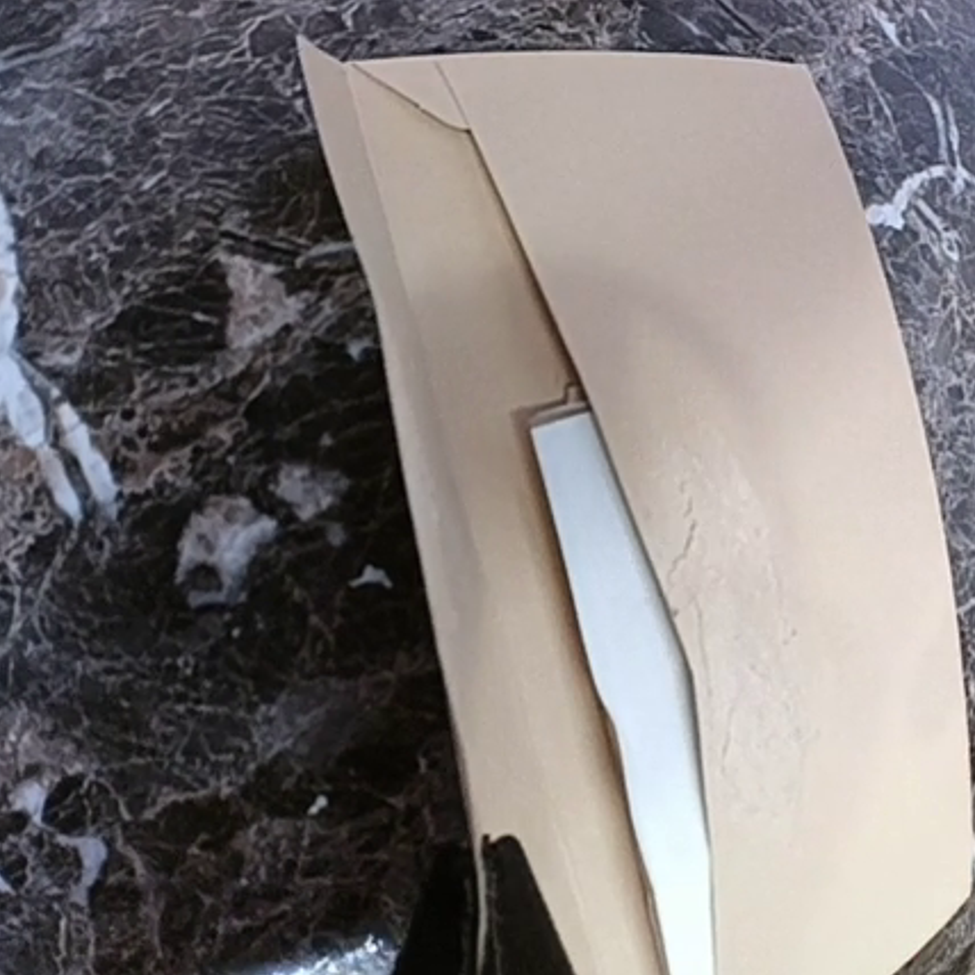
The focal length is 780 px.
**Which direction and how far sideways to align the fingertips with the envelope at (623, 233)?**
Right 2.5 centimeters.

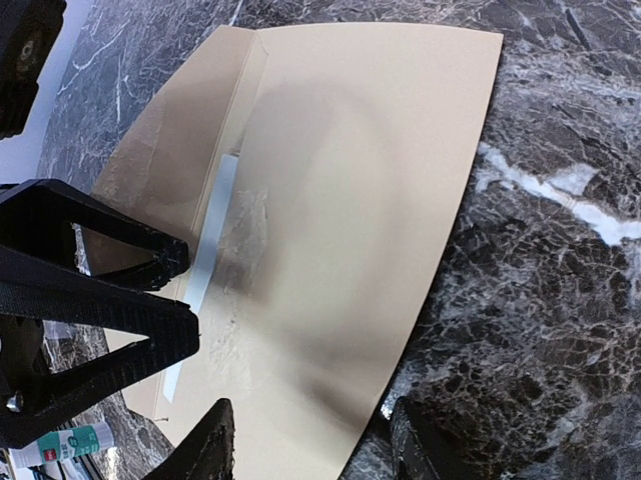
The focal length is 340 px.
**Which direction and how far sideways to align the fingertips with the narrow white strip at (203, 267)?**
Left 4.8 centimeters.

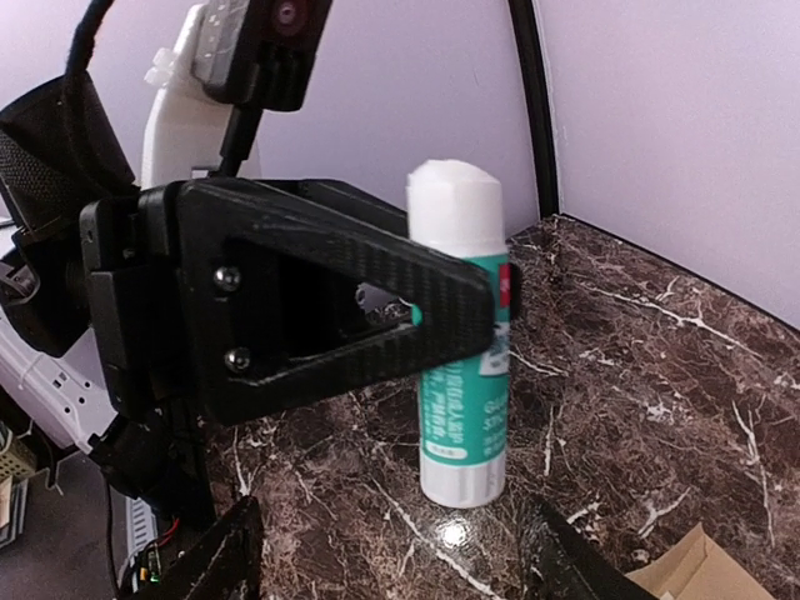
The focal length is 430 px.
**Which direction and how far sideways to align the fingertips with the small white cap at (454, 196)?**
Right 1.3 centimeters.

